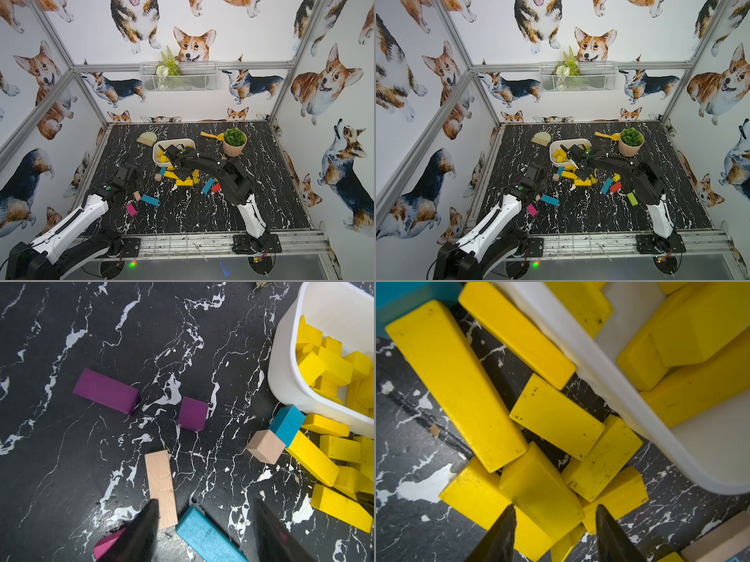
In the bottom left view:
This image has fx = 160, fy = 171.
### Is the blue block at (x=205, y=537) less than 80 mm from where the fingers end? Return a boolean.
False

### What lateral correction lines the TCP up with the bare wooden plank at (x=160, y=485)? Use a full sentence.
Measured left/right from the fingertips, the bare wooden plank at (x=160, y=485) sits 4.9 cm to the left.

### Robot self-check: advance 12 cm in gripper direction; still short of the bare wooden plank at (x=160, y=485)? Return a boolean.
False

